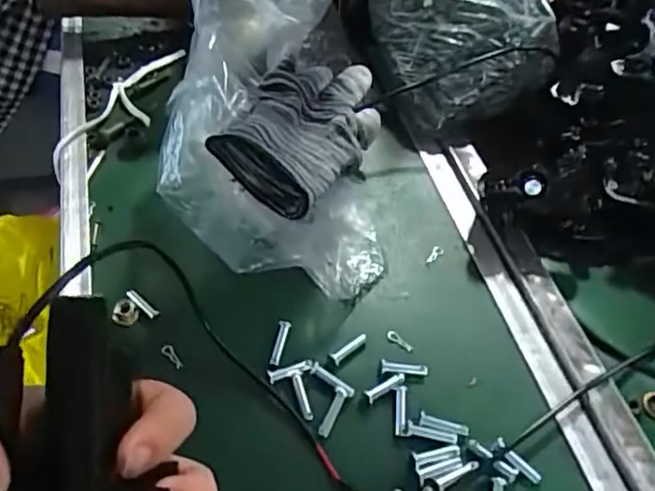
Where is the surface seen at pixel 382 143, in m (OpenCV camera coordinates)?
(0.041, -0.078, 0.483)

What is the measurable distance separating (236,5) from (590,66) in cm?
28.0

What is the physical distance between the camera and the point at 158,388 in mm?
226

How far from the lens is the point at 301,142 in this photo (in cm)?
39.3

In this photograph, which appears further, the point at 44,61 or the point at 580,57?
the point at 44,61

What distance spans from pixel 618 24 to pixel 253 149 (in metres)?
0.344

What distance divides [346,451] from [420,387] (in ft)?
0.193

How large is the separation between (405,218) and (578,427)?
0.167 m

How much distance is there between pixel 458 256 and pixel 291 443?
17.3cm

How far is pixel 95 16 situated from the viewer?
558mm

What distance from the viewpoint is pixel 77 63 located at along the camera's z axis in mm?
520

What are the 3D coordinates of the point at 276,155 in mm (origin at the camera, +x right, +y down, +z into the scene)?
(-30, -53, 373)

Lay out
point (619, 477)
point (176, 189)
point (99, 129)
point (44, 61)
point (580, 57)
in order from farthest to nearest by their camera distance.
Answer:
point (44, 61)
point (580, 57)
point (99, 129)
point (176, 189)
point (619, 477)

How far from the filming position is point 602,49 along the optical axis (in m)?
0.507

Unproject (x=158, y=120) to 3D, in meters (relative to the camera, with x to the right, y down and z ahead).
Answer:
(-0.134, -0.099, 0.492)

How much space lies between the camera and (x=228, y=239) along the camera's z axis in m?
0.395

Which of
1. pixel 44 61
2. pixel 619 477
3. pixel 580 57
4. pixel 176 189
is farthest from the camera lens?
pixel 44 61

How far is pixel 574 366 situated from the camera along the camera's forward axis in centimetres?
39.7

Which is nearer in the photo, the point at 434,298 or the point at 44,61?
the point at 434,298

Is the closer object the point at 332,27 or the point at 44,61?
the point at 332,27

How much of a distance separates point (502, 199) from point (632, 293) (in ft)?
0.350

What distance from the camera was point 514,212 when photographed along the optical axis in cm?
43.6

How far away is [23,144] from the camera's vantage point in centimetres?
128.8
